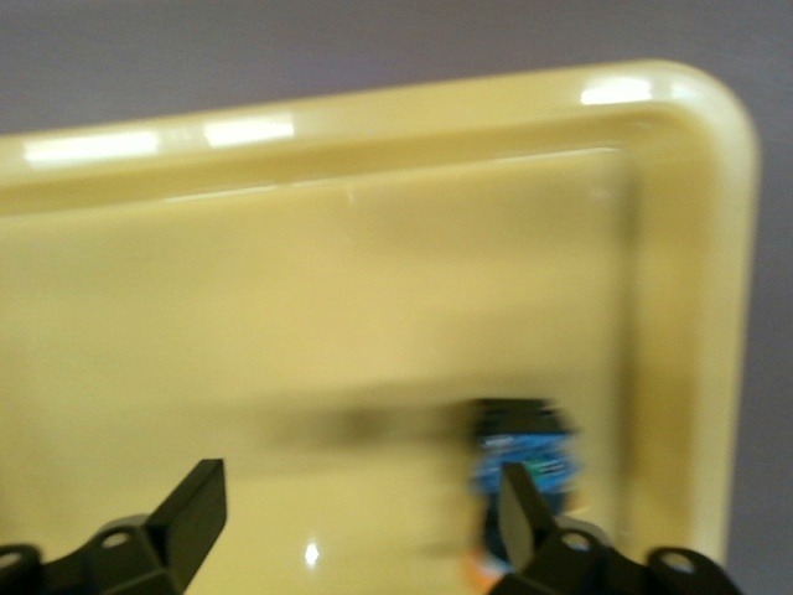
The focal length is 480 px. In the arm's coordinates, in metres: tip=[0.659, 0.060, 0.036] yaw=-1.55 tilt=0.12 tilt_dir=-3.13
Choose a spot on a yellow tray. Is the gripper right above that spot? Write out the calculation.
Yellow tray: at (270, 288)
Spot straight below the gripper: (373, 416)
Offset right in the image ~ -0.040 m
Offset up in the image ~ 0.057 m
Image right, in the arm's axes = (cos(yaw), sin(yaw)) = (cos(-1.55), sin(-1.55)) = (0.021, -1.000)
Image up, in the arm's axes = (-sin(yaw), cos(yaw)) = (1.000, 0.021)
Move = offset right * image right + offset up * image up = -0.040 * (0.021, -1.000) + 0.057 * (1.000, 0.021) = (0.056, 0.041) m
Target = tip + move = (0.659, 0.060) + (0.056, 0.041) = (0.715, 0.101) m
Distance to move = sqrt(0.056**2 + 0.041**2) = 0.069 m
Lined up (within 0.02 m)? 0.069 >= 0.02, so no
